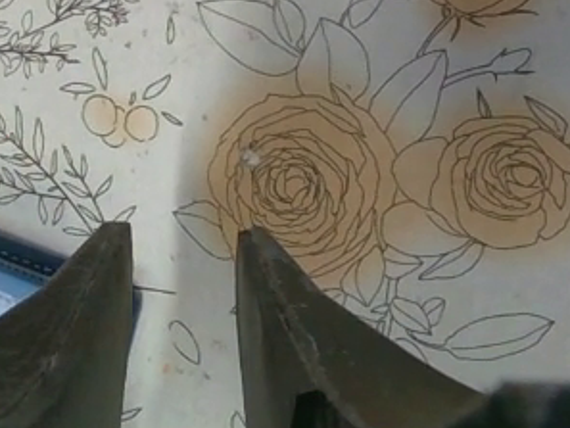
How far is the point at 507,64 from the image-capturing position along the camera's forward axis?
0.538ft

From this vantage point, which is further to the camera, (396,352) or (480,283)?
(480,283)

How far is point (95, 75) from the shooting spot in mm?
185

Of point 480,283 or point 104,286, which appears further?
point 480,283

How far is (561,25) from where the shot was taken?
0.527 ft

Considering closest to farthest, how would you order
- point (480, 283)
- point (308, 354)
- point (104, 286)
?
point (308, 354), point (104, 286), point (480, 283)

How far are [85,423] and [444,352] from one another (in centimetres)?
10.1

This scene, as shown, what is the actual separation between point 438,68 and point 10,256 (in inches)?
4.17

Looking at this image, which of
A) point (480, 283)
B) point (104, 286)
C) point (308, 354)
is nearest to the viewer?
point (308, 354)

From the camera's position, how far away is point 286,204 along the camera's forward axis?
0.178m

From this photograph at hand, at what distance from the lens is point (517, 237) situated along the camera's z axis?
16.8 centimetres

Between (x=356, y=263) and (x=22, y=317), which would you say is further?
(x=356, y=263)

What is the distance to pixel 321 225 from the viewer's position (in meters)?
0.177

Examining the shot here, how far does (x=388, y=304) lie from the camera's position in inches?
6.90

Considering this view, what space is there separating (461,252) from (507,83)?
34 mm

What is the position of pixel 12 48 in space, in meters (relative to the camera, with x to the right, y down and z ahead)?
(-0.065, -0.039, 0.189)

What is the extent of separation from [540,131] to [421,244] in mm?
32

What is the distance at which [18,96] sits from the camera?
7.49 inches

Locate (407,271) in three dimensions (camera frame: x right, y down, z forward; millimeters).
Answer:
(24, 11, 174)

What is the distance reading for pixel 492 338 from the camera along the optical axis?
0.562 feet

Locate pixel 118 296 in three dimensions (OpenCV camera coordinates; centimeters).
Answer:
(-2.4, 1.2, 11.9)
